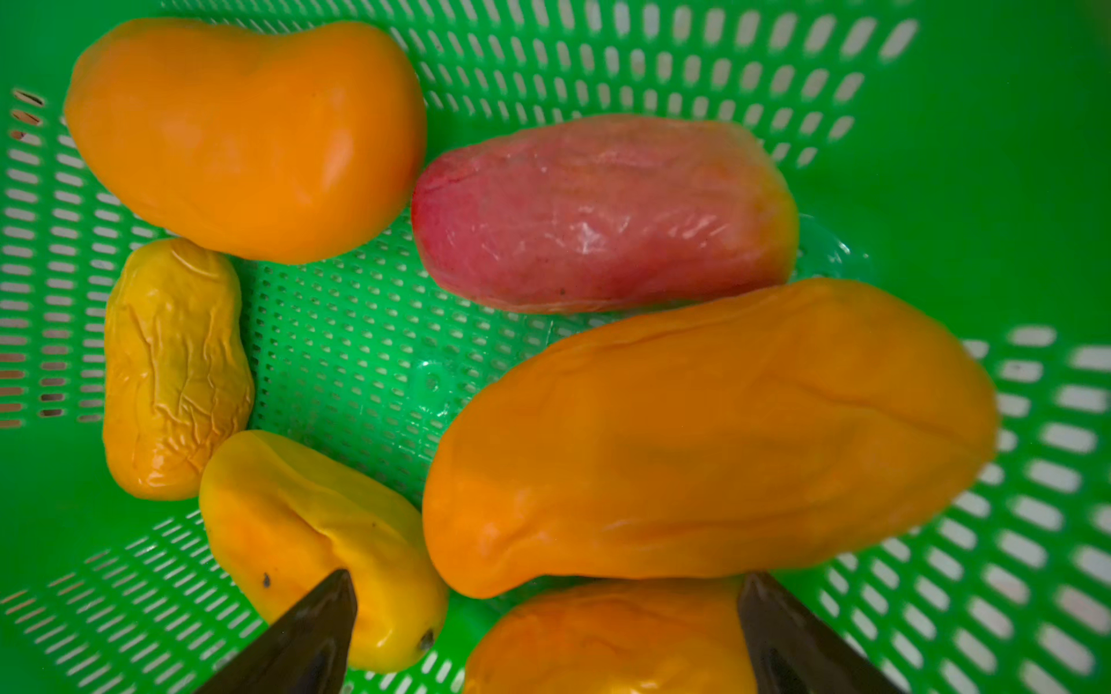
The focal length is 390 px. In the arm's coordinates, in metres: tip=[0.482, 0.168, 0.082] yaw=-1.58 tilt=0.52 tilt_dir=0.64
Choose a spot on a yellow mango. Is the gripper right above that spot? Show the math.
Yellow mango: pixel (298, 516)
Where the gripper would land: (557, 567)
Gap right in the image ≈ -0.114 m
Gap up in the image ≈ -0.011 m, after correcting for the viewing angle (in raw pixels, the point is above the landing spot)
Image right, in the arm's axes = (cos(yaw), sin(yaw)) = (cos(-1.58), sin(-1.58)) = (-0.009, -1.000)
Image up, in the arm's axes = (-sin(yaw), cos(yaw)) = (1.000, -0.009)
Move = gap right × image right + gap up × image up = -0.114 × (-0.009, -1.000) + (-0.011) × (1.000, -0.009) = (-0.010, 0.114) m
New position = tip + move = (0.482, 0.168) + (-0.010, 0.114) = (0.472, 0.282) m
Distance to move = √((-0.010)² + 0.114²) = 0.114 m
Lined up (within 0.02 m)? 0.114 ≥ 0.02, so no
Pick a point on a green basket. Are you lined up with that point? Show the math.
Green basket: pixel (927, 114)
Where the gripper would land: (557, 567)
Gap right in the image ≈ 0.079 m
Gap up in the image ≈ 0.103 m
Image right, in the arm's axes = (cos(yaw), sin(yaw)) = (cos(-1.58), sin(-1.58)) = (-0.009, -1.000)
Image up, in the arm's axes = (-sin(yaw), cos(yaw)) = (1.000, -0.009)
Move = gap right × image right + gap up × image up = 0.079 × (-0.009, -1.000) + 0.103 × (1.000, -0.009) = (0.102, -0.080) m
New position = tip + move = (0.482, 0.168) + (0.102, -0.080) = (0.584, 0.088) m
Distance to move = √(0.102² + (-0.080)²) = 0.130 m
Lined up (within 0.02 m)? 0.130 ≥ 0.02, so no
